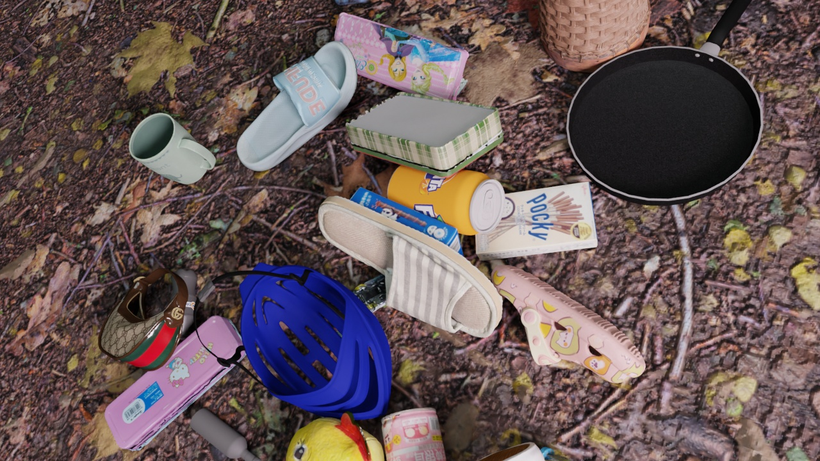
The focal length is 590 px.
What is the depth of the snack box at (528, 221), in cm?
75.1
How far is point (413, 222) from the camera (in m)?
0.74
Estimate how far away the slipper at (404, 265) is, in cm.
71.9
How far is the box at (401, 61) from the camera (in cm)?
91.4
